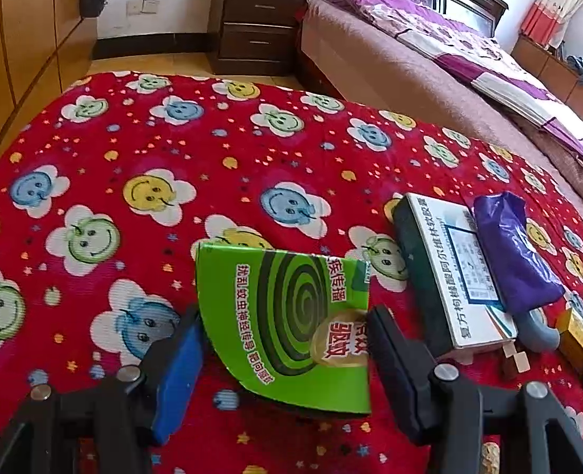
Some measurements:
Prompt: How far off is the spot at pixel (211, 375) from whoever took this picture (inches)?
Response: Its depth is about 4.3 in.

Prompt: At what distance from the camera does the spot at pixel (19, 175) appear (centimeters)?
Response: The depth is 14.0 cm.

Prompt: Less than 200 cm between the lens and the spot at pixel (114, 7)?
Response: Yep

